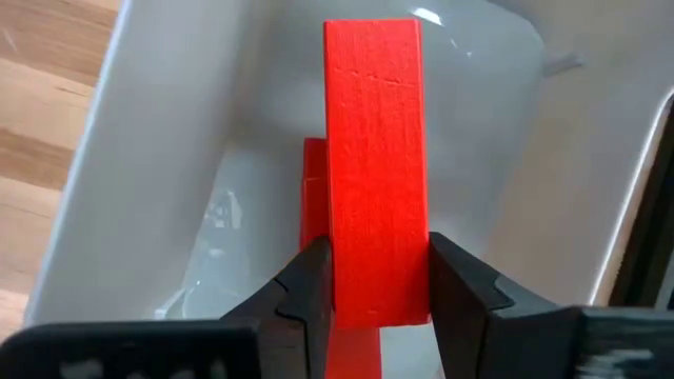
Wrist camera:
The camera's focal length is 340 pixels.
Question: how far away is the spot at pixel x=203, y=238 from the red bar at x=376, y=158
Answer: roughly 9.1 centimeters

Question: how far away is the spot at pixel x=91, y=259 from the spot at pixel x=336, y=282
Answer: roughly 5.7 centimeters

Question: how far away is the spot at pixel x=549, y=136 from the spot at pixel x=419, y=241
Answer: roughly 9.5 centimeters

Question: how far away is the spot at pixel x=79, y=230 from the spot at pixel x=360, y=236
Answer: roughly 6.2 centimeters

